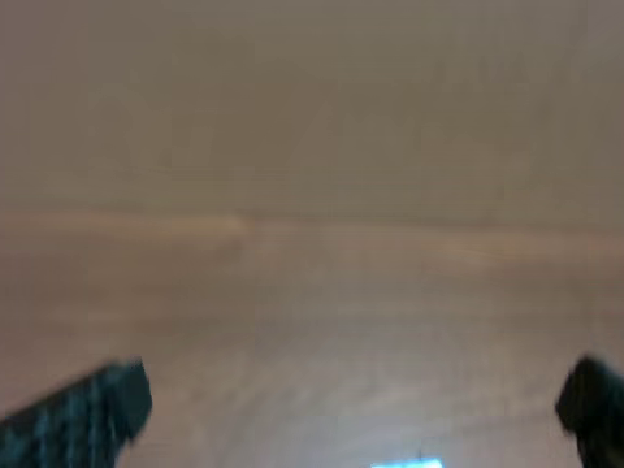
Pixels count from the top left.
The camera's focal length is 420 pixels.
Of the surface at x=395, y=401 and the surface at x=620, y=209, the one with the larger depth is the surface at x=620, y=209.
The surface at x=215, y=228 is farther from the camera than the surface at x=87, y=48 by 141 mm.
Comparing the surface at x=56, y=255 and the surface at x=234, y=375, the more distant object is the surface at x=56, y=255.
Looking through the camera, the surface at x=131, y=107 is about 477 mm away.
